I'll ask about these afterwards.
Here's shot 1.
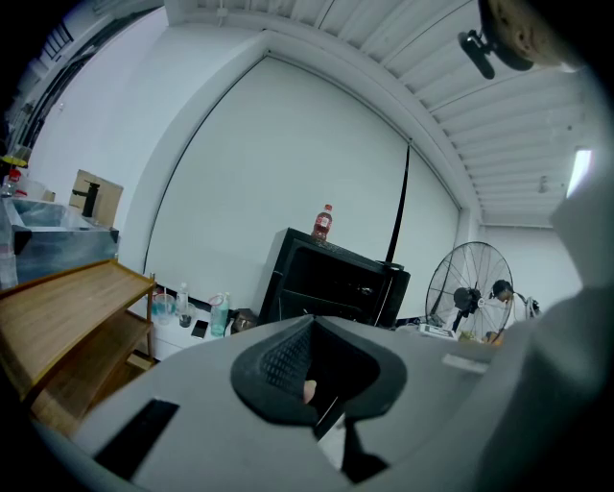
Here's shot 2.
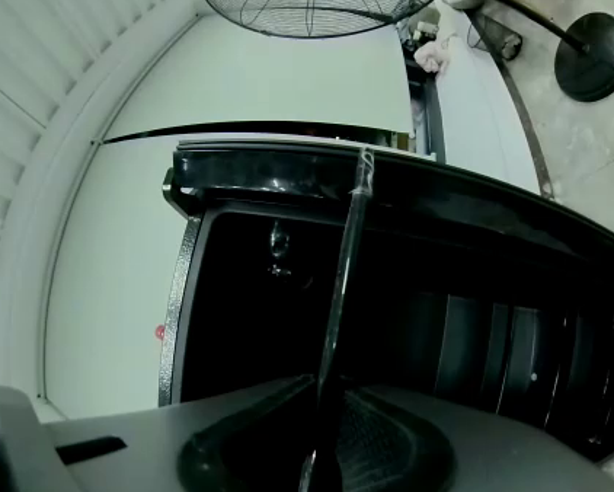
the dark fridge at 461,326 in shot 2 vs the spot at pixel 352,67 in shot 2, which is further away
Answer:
the spot at pixel 352,67 in shot 2
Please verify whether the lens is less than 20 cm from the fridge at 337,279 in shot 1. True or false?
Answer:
false
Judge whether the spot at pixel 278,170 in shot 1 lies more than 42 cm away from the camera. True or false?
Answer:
true
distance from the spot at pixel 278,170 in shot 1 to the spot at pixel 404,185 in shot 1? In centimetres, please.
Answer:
123.7 cm
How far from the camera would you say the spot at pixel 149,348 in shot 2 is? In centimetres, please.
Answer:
73.5 cm
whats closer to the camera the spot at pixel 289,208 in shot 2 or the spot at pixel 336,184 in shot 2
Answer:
the spot at pixel 336,184 in shot 2
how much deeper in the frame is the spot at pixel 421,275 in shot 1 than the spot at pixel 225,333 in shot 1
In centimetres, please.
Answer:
72.0 cm
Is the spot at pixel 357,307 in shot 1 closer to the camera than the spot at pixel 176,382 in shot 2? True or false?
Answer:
false
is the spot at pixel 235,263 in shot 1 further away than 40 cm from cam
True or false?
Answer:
true
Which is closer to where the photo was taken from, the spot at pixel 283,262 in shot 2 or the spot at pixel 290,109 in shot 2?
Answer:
the spot at pixel 283,262 in shot 2
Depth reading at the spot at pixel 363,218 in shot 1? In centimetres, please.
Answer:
107.3 cm
